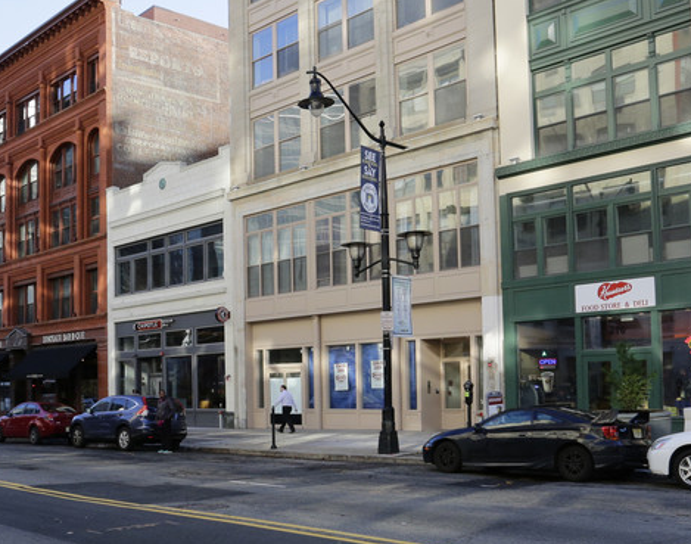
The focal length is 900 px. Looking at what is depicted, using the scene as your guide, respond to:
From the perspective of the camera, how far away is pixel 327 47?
32416 millimetres

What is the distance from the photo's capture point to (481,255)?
26.7 m

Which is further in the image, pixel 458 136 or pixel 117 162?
pixel 117 162

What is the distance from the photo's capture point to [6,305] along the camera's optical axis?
160 feet

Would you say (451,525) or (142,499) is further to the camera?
(142,499)

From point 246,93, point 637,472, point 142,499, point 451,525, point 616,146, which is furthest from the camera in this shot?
point 246,93

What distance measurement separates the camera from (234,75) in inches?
1408

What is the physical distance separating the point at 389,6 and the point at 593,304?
12.4m

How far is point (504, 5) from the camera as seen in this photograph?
2711cm

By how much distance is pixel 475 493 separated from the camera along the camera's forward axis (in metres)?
14.1

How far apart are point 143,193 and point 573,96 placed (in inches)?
827

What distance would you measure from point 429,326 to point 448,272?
6.08ft

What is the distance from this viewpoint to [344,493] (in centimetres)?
1415

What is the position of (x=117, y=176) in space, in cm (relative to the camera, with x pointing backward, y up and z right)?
(-4224, 452, -1081)

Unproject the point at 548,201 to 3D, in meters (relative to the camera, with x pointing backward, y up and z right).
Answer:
(-25.44, 1.93, 5.59)

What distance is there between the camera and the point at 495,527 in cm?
1060

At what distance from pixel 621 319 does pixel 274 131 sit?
15.3 meters

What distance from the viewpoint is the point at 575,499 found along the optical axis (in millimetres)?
13321

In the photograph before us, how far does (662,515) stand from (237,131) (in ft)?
87.1

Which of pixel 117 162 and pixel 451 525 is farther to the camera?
pixel 117 162

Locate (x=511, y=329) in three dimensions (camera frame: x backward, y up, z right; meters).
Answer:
(-25.71, -1.64, 4.67)

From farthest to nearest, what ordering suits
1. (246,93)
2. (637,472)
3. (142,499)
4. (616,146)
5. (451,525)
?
(246,93) → (616,146) → (637,472) → (142,499) → (451,525)

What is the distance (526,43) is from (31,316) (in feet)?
103
